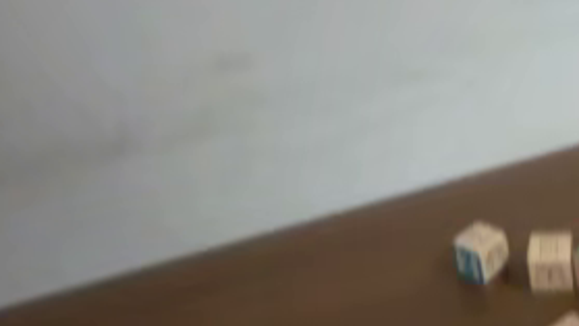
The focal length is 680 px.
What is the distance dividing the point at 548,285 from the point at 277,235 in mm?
283

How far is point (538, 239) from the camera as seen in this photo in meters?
0.475

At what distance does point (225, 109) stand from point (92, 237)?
177mm

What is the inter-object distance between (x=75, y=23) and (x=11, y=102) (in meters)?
0.089

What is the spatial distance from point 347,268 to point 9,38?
1.092ft

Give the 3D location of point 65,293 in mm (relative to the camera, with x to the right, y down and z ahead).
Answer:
(-208, 124, 684)

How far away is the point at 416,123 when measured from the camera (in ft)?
2.066

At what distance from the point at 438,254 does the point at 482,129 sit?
5.91 inches

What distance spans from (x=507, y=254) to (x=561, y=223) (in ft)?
0.247

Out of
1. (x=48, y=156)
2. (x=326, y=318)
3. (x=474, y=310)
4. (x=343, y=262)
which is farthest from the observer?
(x=48, y=156)

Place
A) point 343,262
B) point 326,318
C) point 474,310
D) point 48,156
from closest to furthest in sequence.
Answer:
point 474,310, point 326,318, point 343,262, point 48,156

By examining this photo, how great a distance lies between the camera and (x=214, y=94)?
612 mm

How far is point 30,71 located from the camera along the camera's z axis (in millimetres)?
600

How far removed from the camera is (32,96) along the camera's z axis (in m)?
0.609

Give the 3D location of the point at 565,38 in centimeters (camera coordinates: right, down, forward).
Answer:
(25.9, -11.8, 60.0)

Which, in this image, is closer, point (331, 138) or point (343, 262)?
point (343, 262)

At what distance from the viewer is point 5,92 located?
60.7 cm

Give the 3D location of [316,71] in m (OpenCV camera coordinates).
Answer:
(0.026, -0.081, 0.606)

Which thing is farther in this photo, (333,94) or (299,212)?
(299,212)

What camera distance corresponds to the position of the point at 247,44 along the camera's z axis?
1.950 feet

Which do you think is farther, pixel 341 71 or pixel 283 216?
pixel 283 216

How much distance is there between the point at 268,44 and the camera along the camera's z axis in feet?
1.951

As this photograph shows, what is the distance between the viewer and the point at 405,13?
23.07 inches
